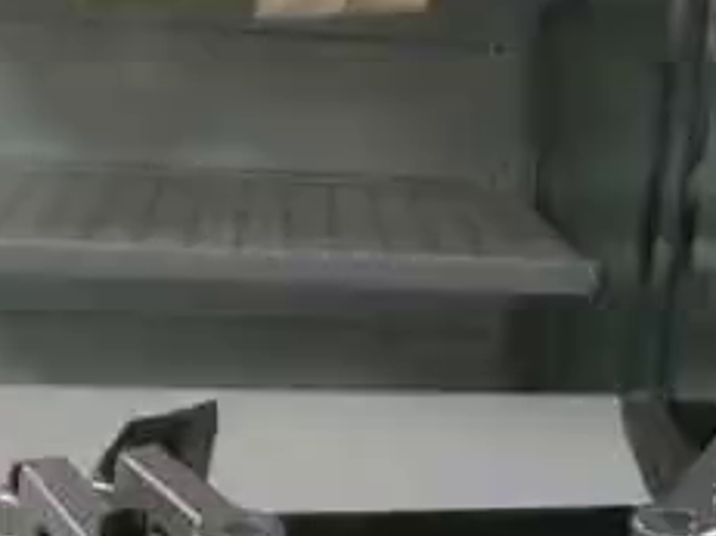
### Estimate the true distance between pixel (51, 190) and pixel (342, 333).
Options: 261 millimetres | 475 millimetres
475 millimetres

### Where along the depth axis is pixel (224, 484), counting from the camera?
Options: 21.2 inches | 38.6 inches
21.2 inches

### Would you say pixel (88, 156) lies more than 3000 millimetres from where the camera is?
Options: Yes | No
No

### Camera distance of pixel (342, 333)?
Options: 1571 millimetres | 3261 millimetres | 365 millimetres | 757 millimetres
1571 millimetres

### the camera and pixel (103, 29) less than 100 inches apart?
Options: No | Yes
Yes

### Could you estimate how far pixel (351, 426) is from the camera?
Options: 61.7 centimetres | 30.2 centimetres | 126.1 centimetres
61.7 centimetres

